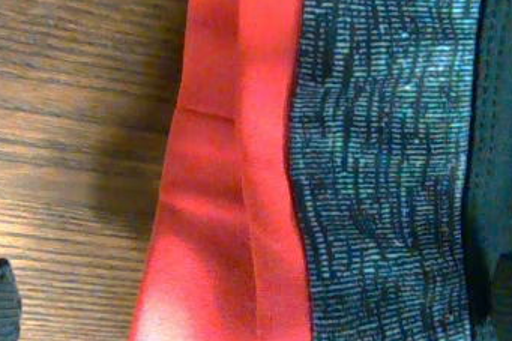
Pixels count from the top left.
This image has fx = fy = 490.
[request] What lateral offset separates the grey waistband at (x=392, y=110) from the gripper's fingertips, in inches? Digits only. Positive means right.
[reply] 1.2
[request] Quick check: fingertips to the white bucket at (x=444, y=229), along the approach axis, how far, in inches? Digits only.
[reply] can't see any white bucket
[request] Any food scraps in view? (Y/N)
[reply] N
